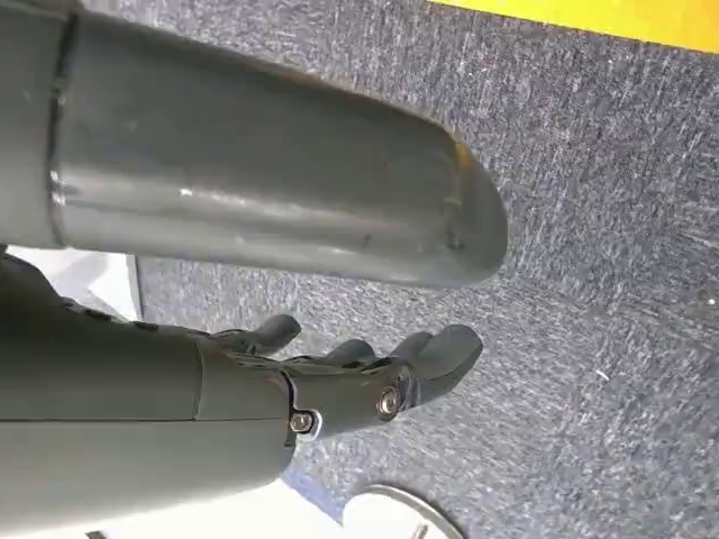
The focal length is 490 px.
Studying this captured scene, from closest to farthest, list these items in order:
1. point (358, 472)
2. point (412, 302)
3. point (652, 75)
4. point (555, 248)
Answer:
point (652, 75), point (555, 248), point (412, 302), point (358, 472)

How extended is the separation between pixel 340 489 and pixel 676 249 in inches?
33.85

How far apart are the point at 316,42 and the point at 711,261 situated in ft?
1.844

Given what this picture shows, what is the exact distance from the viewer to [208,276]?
3.493 ft

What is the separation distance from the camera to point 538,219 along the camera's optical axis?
2.016 ft

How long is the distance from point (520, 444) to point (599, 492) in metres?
0.125

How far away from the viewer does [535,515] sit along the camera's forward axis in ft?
2.672

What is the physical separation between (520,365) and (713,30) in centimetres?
45.3

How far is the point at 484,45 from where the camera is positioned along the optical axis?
567mm

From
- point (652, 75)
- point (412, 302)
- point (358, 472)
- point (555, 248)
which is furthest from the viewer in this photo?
point (358, 472)

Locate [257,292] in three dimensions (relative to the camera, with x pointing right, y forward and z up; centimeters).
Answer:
(-20.7, 98.4, -4.7)

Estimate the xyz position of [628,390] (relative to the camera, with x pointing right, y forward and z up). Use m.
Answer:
(0.351, 0.640, -0.158)

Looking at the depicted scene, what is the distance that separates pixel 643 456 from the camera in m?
0.666

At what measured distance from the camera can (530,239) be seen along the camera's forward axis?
2.071 feet

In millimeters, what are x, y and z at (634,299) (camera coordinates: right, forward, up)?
(329, 589, -36)

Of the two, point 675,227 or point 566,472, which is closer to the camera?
point 675,227

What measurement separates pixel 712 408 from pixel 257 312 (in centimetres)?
76.4

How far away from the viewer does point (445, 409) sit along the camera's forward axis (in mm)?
829

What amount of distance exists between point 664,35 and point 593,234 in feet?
0.706

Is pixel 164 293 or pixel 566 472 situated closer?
pixel 566 472

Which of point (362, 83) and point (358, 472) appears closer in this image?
point (362, 83)

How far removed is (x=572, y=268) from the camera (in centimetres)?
61.6

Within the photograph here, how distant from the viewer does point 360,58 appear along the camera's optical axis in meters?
0.659
